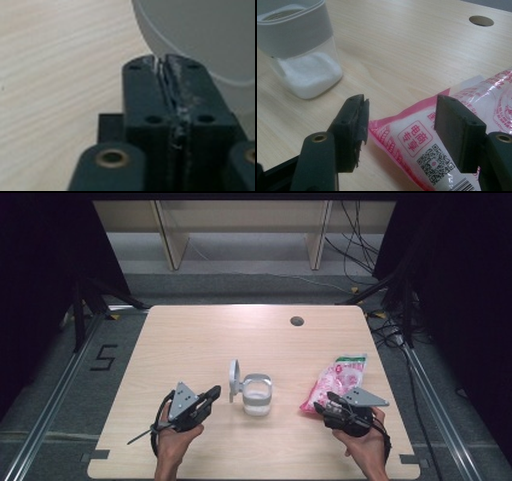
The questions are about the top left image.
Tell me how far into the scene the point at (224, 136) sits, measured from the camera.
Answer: 80 mm.
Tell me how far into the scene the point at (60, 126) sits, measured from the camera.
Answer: 269 mm.
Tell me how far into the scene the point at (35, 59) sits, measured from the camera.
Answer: 324 mm.
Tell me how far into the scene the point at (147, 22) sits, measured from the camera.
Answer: 158 mm.
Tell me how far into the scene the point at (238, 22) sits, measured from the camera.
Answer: 118 mm.
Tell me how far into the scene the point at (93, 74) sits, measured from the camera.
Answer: 310 mm.
